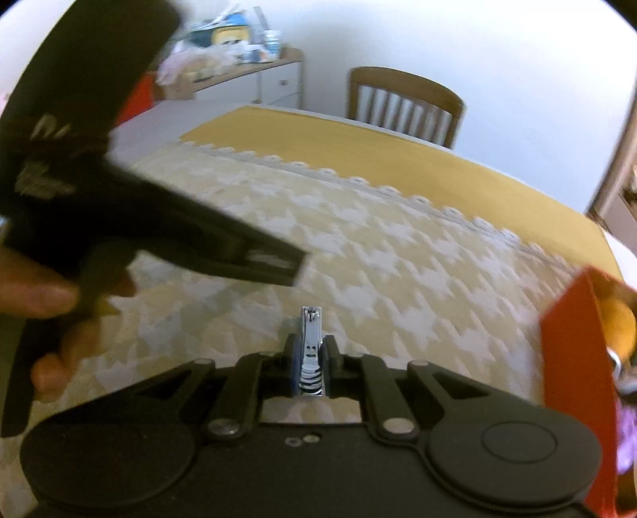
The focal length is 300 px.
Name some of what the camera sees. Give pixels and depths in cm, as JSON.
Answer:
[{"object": "silver nail clipper", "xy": [311, 351], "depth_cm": 12.7}]

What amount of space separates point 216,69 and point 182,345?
741 mm

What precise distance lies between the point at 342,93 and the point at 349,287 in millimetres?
1046

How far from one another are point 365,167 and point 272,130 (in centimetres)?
16.4

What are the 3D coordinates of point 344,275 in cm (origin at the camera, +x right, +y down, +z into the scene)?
(2.3, 0.2, 21.6)

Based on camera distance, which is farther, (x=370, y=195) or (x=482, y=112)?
(x=482, y=112)

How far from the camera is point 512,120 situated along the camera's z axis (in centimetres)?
77.1

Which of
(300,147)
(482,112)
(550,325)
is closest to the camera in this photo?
(550,325)

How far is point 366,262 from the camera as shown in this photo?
0.226 metres

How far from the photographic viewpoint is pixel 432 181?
319mm

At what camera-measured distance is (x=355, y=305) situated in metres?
0.198

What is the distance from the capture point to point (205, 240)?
3.52 inches

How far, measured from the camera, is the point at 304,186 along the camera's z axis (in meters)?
0.294

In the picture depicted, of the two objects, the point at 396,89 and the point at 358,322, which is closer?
the point at 358,322

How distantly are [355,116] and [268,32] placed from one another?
1.518 feet

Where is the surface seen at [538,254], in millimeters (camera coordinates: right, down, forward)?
(239, -20, 246)

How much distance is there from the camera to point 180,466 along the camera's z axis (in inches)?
1.63

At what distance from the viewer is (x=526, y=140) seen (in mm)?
792
